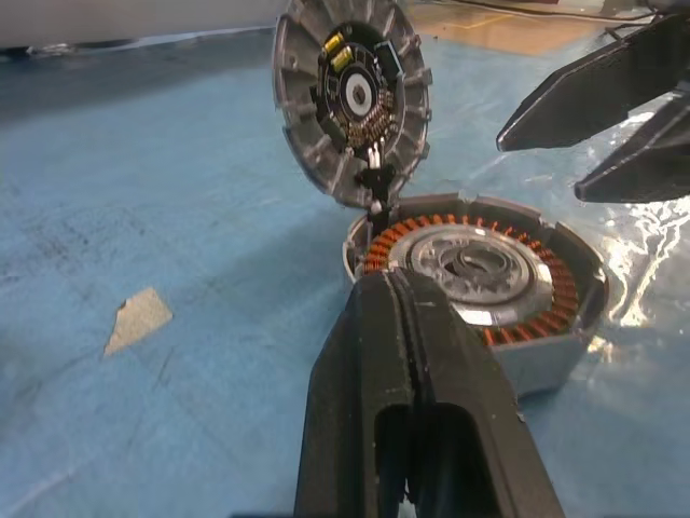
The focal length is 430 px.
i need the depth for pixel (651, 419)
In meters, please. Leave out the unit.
0.133
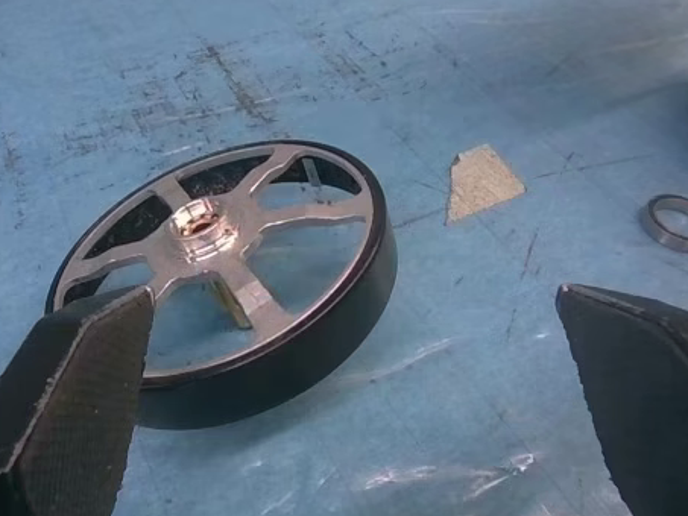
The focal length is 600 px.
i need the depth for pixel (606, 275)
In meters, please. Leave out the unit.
0.170
